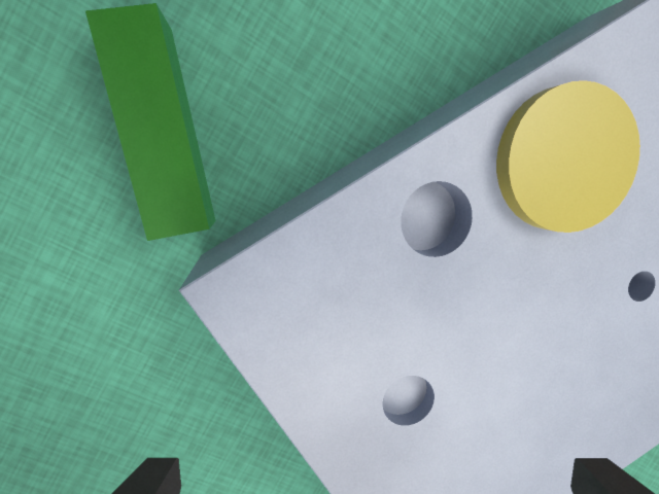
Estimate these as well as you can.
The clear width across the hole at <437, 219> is 2.4 cm.
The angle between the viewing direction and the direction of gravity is 15 degrees.
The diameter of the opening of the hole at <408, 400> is 1.9 cm.
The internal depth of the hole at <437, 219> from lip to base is 1.1 cm.
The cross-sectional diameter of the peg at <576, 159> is 4.6 cm.
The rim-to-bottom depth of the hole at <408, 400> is 0.7 cm.
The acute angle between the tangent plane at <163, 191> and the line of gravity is 90 degrees.
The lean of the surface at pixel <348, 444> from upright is 90 degrees.
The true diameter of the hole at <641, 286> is 1.1 cm.
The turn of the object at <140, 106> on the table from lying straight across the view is 80 degrees.
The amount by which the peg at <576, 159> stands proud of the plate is 0.7 cm.
